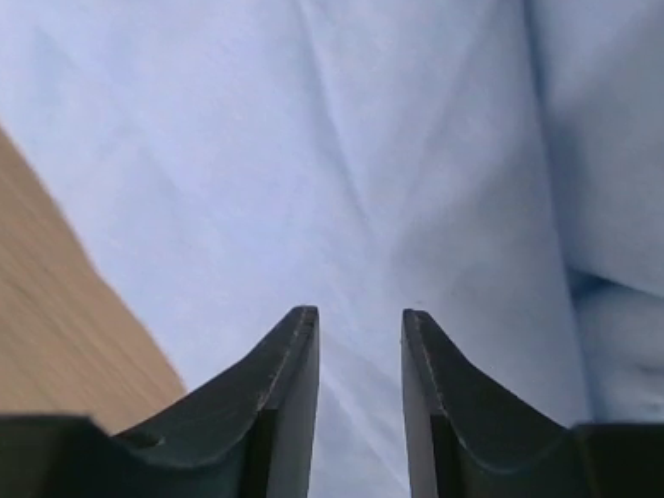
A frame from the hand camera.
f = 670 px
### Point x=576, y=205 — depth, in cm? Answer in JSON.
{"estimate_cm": 19}

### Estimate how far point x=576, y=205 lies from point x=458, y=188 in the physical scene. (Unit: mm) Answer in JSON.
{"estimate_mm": 39}

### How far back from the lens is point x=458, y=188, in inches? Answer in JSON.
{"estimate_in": 7}

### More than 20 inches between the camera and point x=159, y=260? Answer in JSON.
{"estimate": false}

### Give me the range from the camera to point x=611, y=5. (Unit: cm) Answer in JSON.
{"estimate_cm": 16}

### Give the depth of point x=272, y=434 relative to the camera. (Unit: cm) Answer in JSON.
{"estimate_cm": 8}

